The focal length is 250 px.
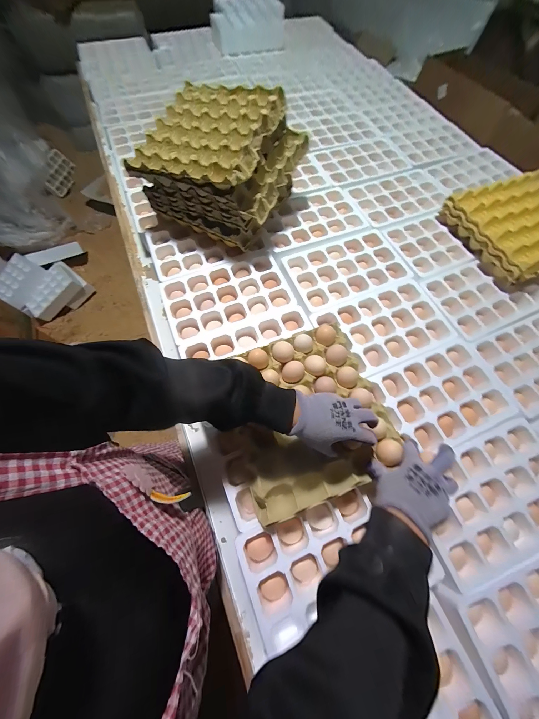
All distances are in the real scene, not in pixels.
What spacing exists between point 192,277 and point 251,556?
606mm

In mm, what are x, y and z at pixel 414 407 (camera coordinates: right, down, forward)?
(312, 103, 526)

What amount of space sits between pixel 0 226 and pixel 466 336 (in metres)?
2.937

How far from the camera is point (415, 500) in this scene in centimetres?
30.8

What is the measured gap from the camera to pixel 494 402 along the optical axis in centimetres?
52.3

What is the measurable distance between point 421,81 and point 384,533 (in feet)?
7.573

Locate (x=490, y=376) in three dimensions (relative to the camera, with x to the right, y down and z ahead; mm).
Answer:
(482, 38, 536)

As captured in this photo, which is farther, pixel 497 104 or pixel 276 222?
pixel 497 104

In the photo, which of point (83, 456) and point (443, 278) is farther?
point (443, 278)

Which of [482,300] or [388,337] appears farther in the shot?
[482,300]

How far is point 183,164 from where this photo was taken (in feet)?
1.813

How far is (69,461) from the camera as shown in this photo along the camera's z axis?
20.6 cm

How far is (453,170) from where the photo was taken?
0.836 metres

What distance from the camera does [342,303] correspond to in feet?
1.959

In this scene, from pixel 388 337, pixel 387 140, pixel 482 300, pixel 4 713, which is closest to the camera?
pixel 4 713

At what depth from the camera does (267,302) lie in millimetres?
617

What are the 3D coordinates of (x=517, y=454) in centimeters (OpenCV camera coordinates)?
(48.1, 18.5, 47.8)

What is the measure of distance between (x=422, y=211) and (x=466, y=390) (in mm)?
568

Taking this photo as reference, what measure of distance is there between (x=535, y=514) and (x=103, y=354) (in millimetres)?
763

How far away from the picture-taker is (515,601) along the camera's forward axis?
416 mm

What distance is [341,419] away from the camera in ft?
1.121

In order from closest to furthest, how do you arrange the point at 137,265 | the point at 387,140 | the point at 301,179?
the point at 137,265, the point at 301,179, the point at 387,140

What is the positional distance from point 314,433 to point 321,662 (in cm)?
20.2
